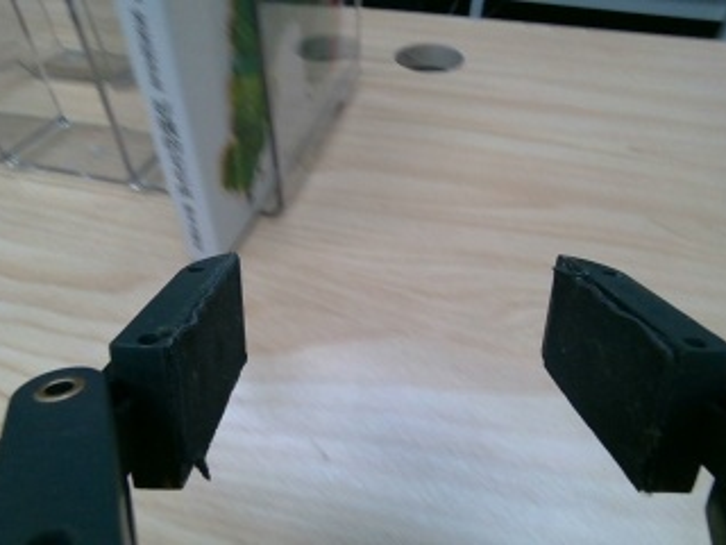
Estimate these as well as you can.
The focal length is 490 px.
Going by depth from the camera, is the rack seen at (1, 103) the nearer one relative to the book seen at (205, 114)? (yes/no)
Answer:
no
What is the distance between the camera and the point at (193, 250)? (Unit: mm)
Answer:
204mm
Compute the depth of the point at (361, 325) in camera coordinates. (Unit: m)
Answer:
0.191m
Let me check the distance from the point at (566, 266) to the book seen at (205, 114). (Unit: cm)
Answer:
12.8cm
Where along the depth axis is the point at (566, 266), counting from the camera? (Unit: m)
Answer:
0.095m
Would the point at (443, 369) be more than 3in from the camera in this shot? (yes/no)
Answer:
yes
